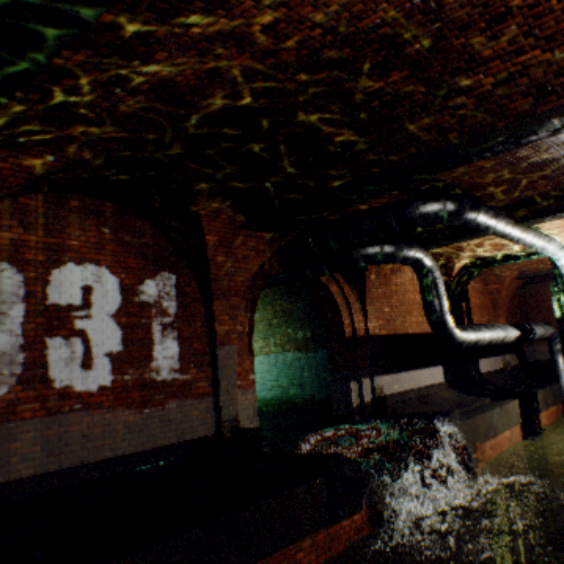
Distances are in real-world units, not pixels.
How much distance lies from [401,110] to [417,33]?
51.9 inches

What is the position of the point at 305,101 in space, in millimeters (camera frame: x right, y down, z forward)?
(309, -2129, 5835)

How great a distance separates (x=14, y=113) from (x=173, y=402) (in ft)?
17.3

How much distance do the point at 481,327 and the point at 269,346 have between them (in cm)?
635

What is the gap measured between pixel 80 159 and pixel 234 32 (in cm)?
322

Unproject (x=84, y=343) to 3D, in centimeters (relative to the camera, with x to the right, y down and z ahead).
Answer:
(-290, 90, 814)

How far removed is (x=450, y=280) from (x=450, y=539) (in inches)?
326

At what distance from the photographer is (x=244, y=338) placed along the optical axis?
10.3 m

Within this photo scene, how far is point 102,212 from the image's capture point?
8710 mm

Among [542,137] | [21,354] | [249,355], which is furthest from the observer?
[249,355]

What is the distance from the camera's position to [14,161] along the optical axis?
255 inches

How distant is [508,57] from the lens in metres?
4.90

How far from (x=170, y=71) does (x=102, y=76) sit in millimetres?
603

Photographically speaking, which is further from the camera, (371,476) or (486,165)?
(371,476)

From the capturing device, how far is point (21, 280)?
25.2 ft

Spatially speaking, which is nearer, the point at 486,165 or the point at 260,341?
the point at 486,165

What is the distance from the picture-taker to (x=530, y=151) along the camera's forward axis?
299 inches

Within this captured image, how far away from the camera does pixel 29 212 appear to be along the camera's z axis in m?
7.90

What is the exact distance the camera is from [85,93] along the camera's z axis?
17.0 ft

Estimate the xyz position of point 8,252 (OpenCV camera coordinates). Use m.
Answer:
(-3.72, -0.44, 7.62)

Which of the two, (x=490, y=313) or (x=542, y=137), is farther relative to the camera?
(x=490, y=313)

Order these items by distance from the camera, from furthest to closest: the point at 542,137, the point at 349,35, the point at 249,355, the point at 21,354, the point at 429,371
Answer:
the point at 429,371, the point at 249,355, the point at 21,354, the point at 542,137, the point at 349,35

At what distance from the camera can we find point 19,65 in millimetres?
4225
